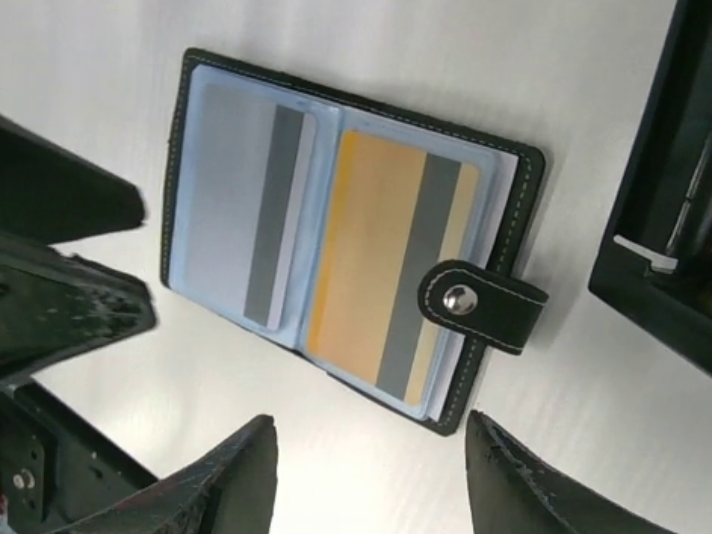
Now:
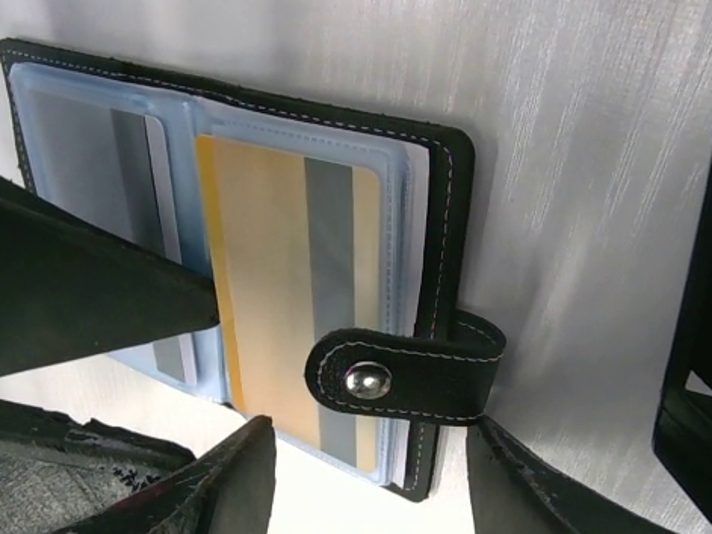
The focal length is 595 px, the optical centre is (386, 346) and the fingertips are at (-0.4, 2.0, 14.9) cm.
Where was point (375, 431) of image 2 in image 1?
[428, 365]
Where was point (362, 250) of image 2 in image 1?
[453, 222]
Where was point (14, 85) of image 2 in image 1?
[193, 79]
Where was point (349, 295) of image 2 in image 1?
[435, 256]
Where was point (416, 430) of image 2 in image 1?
[461, 368]
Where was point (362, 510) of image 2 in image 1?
[395, 446]
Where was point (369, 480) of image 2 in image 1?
[409, 415]
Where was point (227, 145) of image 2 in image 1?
[367, 140]
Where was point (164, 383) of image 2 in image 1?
[245, 328]
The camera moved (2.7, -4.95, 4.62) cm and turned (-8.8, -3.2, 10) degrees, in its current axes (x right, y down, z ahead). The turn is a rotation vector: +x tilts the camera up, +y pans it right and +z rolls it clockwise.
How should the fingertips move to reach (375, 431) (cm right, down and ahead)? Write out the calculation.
In image 1: (428, 365)
Lens distortion: small
With the camera's turn undone = (428, 365) rotated by (8.8, 3.2, -10) degrees = (457, 263)
Parallax in y = 263 − 431 = -168 px
Pixels from centre = 263 − 346 = -83 px
Depth = (focal length × move down − pixels from centre × move ahead) ÷ parallax = (595 × (-4.95) − (-83) × 4.62) ÷ (-168) = (-2945.25 − (-383.46)) ÷ (-168) = -2561.79 ÷ (-168) = 15.2 cm
Right of the camera = (x − centre x) × depth ÷ focal length = (375 − 386) × 15.2 ÷ 595 = -0.3 cm
Down from the camera = (y − centre y) × depth ÷ focal length = (431 − 346) × 15.2 ÷ 595 = 2.2 cm
From the fingertips = (right, down, depth) − fingertips = (-0.3, 2.2, 15.2) − (-0.4, 2.0, 14.9) = (0.1, 0.2, 0.3) cm
Between the fingers? yes
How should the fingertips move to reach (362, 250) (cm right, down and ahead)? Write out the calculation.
In image 1: (453, 222)
Lens distortion: small
With the camera's turn undone = (453, 222) rotated by (8.8, 3.2, -10) degrees = (459, 108)
Parallax in y = 108 − 250 = -142 px
Pixels from centre = 108 − 346 = -238 px
Depth = (focal length × move down − pixels from centre × move ahead) ÷ parallax = (595 × (-4.95) − (-238) × 4.62) ÷ (-142) = (-2945.25 − (-1099.56)) ÷ (-142) = -1845.69 ÷ (-142) = 13.0 cm
Right of the camera = (x − centre x) × depth ÷ focal length = (362 − 386) × 13.0 ÷ 595 = -0.5 cm
Down from the camera = (y − centre y) × depth ÷ focal length = (250 − 346) × 13.0 ÷ 595 = -2.1 cm
From the fingertips = (right, down, depth) − fingertips = (-0.5, -2.1, 13.0) − (-0.4, 2.0, 14.9) = (-0.1, -4.1, -1.9) cm
Between the fingers? no
